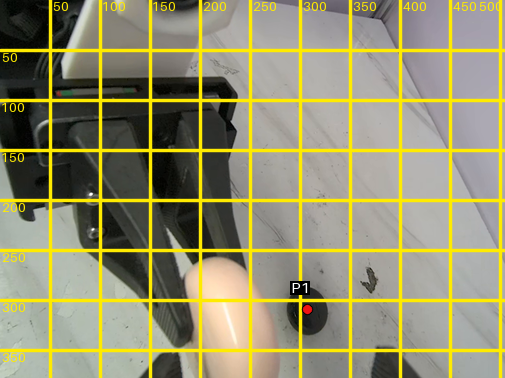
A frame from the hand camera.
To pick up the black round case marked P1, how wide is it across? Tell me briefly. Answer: 4.8 cm wide.
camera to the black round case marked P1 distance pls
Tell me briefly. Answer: It's 37.3 cm away.
